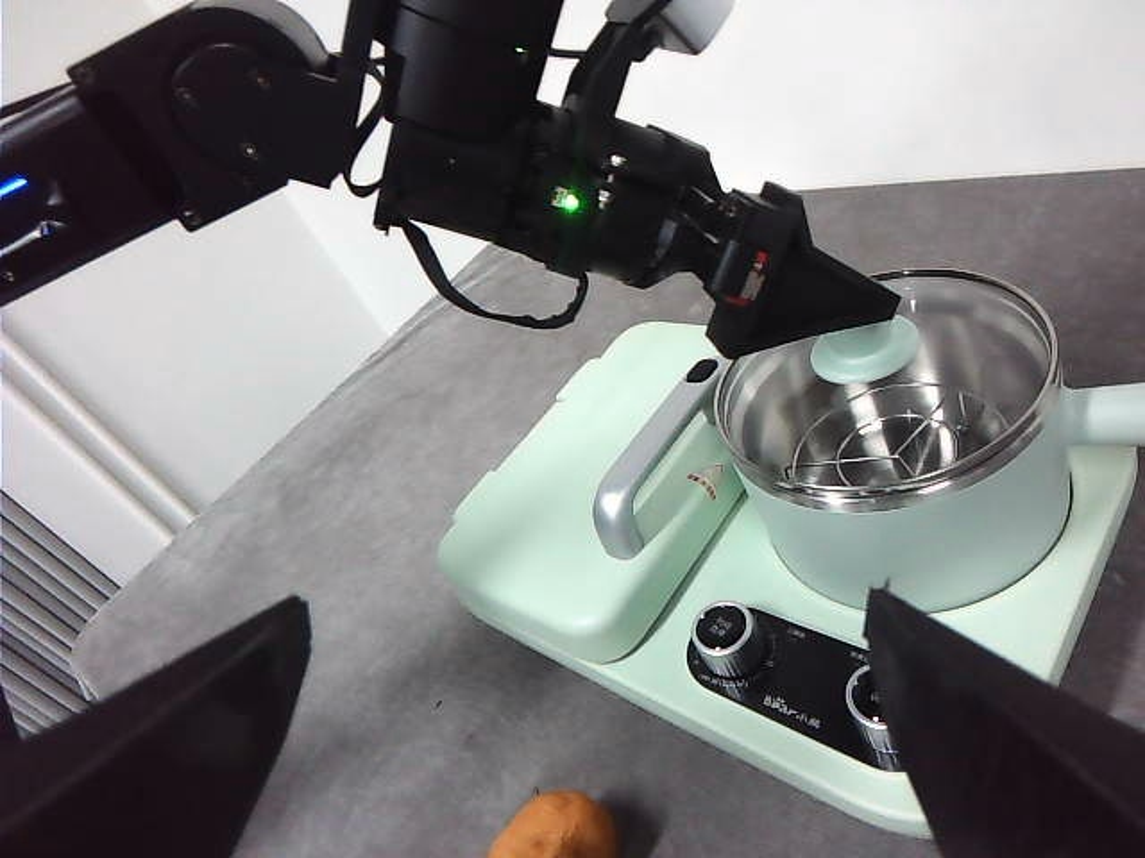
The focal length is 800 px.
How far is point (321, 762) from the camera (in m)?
0.563
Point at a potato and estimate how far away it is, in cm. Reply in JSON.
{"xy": [559, 823], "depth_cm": 40.1}
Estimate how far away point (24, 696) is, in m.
1.410
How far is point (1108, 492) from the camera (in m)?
0.394
